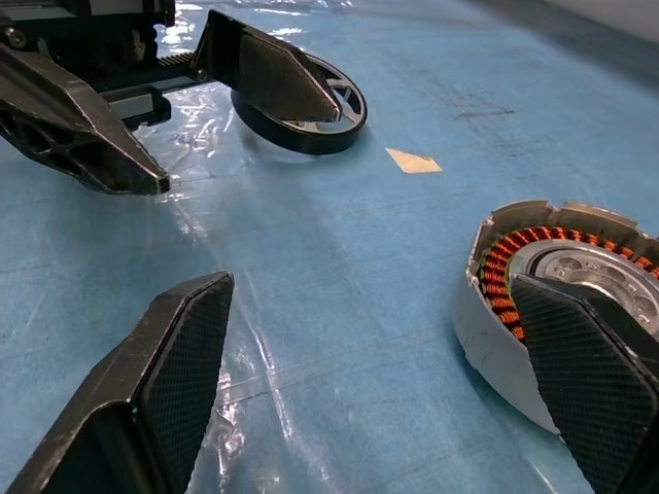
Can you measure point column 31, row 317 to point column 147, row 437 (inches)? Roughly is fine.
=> 5 in
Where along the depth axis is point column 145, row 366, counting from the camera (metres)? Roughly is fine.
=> 0.06 m
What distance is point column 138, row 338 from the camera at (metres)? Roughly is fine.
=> 0.07 m
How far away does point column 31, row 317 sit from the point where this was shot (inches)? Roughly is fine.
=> 6 in
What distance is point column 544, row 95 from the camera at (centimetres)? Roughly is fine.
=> 34 cm
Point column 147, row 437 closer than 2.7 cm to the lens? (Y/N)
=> N
